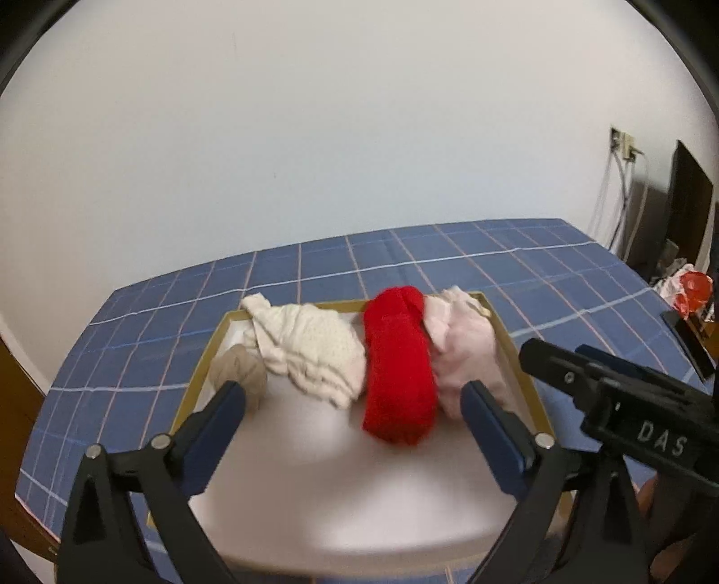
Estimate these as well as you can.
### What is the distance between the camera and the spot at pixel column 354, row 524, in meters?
roughly 0.149 meters

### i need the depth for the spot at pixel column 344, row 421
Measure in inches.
roughly 8.6 inches

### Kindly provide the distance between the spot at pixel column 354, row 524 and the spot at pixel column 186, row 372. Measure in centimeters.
roughly 24.0 centimeters

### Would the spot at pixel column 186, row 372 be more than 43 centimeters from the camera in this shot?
nope

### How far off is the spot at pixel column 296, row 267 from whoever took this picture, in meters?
roughly 0.431 meters

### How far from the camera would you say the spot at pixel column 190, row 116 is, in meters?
roughly 0.376 meters

